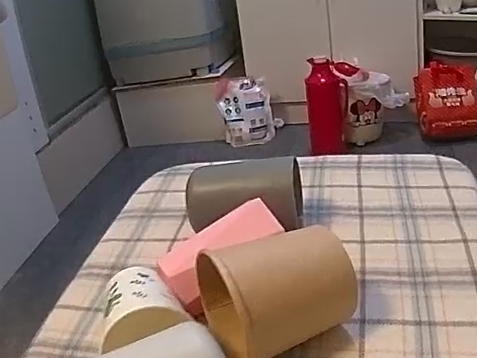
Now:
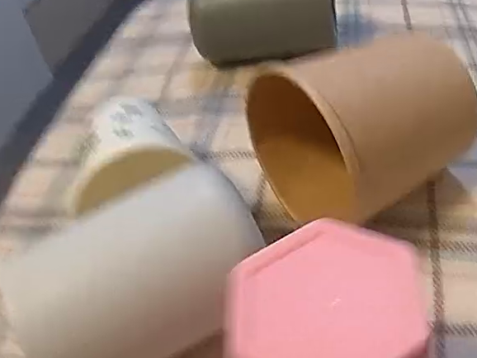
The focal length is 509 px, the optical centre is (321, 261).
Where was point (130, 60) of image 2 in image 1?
[140, 228]
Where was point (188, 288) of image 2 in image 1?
out of view
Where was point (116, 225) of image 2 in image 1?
out of view
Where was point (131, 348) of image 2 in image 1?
out of view
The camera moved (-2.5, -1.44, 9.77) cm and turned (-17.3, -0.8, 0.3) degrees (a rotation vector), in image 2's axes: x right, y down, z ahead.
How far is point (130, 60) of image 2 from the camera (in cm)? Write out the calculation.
Same point in image 1: (140, 228)
Lens distortion: too large to triangulate
Depth: about 39.0 cm
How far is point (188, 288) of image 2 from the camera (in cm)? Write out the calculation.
Same point in image 1: out of view, so can't triangulate
Depth: about 18.6 cm
